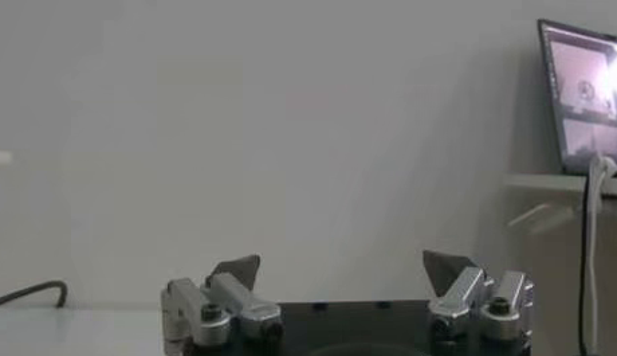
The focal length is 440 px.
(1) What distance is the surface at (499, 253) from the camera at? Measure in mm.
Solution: Maybe 730 mm.
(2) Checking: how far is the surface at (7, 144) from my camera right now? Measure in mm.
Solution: About 552 mm.
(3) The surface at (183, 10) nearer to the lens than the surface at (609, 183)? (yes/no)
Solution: no
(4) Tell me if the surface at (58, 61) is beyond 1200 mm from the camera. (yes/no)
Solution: no
